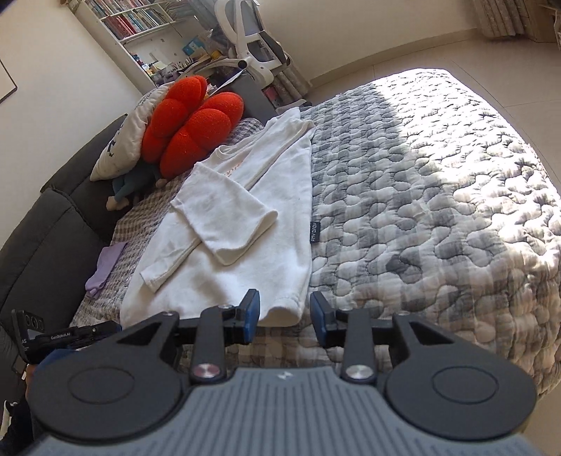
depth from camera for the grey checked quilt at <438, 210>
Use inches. 6.8
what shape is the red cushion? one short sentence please it's shaped like a flower, with rounded puffy petals.
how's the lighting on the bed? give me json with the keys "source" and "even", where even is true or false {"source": "looks like daylight", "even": false}
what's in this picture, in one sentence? a tilted view of a bedroom, with a light grey garment laid out on a patterned bed, pillows at the far end, and a dark gripper at the bottom of the frame.
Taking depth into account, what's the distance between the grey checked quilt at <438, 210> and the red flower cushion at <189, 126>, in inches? 28.5
